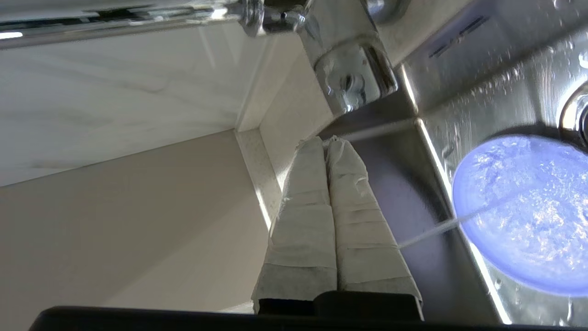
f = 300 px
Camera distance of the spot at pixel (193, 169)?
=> about 56.1 cm
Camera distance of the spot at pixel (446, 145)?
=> about 46.9 cm
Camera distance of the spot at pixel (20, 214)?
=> about 46.6 cm
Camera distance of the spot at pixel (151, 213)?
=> about 52.3 cm
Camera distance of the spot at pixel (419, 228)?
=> about 48.4 cm
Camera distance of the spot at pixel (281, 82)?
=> about 42.7 cm
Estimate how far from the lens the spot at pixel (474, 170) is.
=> about 42.0 cm
